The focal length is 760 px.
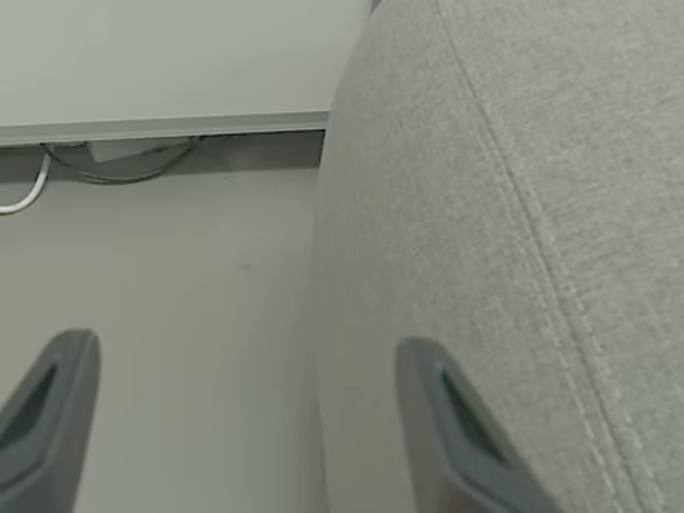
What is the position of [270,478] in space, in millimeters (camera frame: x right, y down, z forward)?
(-52, 158, 527)

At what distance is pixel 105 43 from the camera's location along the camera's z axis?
65.4cm

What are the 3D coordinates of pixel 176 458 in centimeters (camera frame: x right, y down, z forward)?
(-12.1, 14.7, 53.1)

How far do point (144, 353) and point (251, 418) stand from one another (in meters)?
0.110

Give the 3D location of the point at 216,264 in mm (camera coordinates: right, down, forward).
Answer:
(-116, 6, 685)

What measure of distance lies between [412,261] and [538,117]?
60 millimetres

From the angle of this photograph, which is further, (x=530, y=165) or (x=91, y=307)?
(x=91, y=307)

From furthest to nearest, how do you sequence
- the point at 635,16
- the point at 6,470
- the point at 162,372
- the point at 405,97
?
the point at 162,372
the point at 405,97
the point at 635,16
the point at 6,470

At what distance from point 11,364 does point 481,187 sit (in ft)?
1.527

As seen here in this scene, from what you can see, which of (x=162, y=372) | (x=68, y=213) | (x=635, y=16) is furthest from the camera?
(x=68, y=213)

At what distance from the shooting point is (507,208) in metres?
0.232

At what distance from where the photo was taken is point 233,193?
0.763m

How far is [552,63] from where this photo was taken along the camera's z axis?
10.67 inches

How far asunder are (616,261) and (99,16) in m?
0.555

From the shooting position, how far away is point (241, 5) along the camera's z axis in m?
0.655

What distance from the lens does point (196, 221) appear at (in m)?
0.729

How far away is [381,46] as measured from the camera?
0.360 metres

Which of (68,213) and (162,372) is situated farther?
(68,213)

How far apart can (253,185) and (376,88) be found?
44.8cm

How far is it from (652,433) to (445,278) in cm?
8.6

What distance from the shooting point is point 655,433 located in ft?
0.544

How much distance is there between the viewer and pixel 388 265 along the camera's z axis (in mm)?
277
